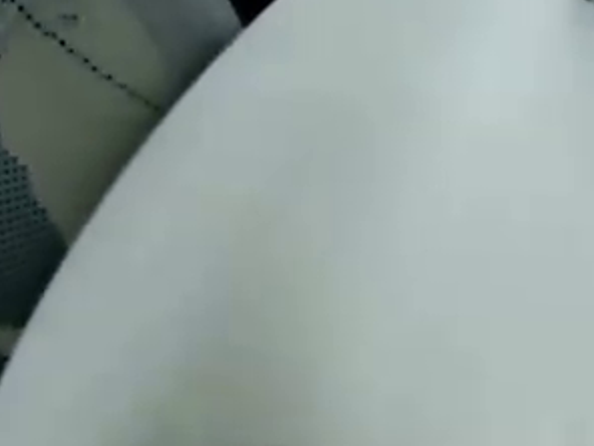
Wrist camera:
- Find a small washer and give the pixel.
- I can't find the small washer in this picture.
- Estimate how far point (x=281, y=65) lies from point (x=500, y=266) in the physical scene. Reply in plain English.
- As the crow flies, point (x=500, y=266) to point (x=281, y=65) is 13.1 cm.
- Please report the distance between the lens and point (x=75, y=370). Reply in plain English.
- Relative to the camera, point (x=75, y=370) sits at a depth of 12.4 cm.
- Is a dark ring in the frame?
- Nope
